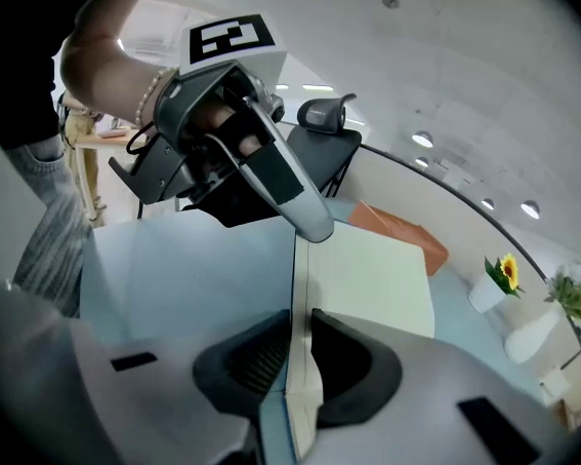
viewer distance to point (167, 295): 0.12m.
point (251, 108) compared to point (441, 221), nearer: Point (251, 108).
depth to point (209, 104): 0.07m.
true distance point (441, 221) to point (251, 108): 0.69m.
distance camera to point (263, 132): 0.08m.
